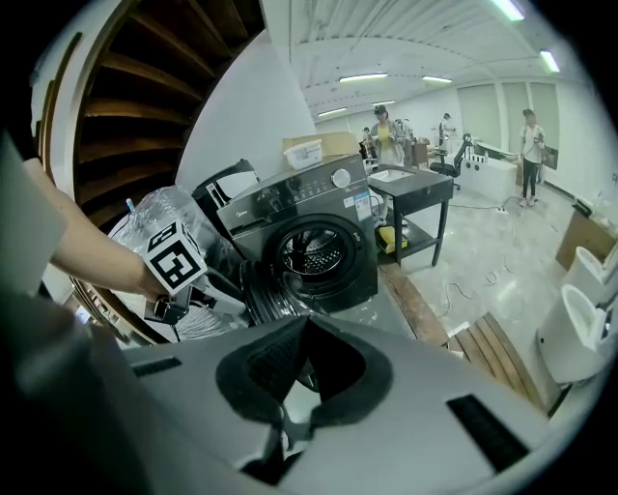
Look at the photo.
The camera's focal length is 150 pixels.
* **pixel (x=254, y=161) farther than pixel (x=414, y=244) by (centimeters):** 41.3
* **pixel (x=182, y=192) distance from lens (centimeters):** 62.8
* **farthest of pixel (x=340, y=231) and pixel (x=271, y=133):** pixel (x=271, y=133)
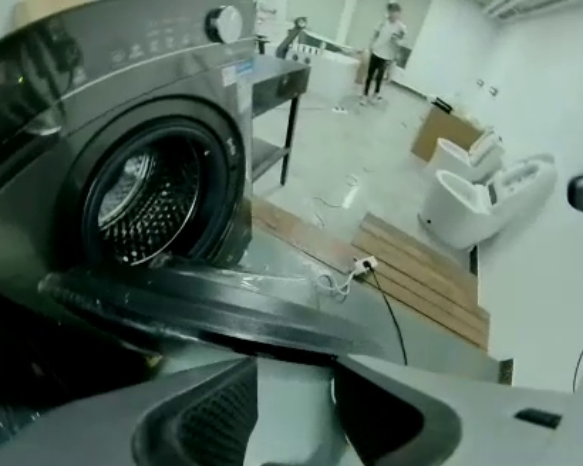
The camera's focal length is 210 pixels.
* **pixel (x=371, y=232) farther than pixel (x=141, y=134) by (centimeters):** 109.5
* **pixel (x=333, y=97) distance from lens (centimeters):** 293.4
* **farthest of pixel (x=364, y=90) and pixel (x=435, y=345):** pixel (x=364, y=90)
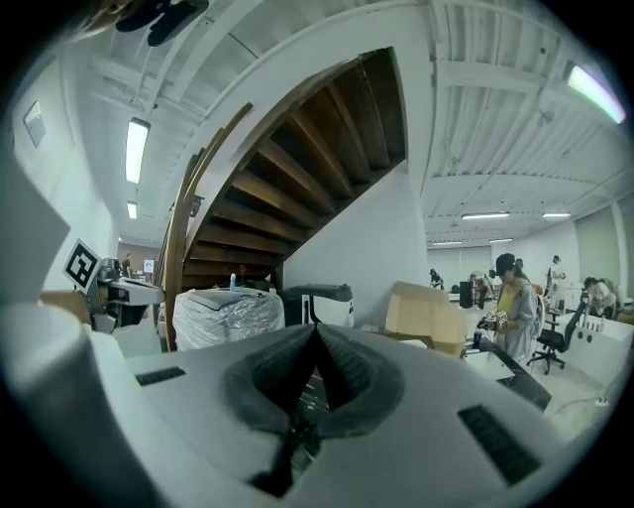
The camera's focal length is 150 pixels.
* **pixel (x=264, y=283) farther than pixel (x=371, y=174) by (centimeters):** 22.9
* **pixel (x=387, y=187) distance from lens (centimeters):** 152.6
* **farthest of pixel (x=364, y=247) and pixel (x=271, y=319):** pixel (x=364, y=247)
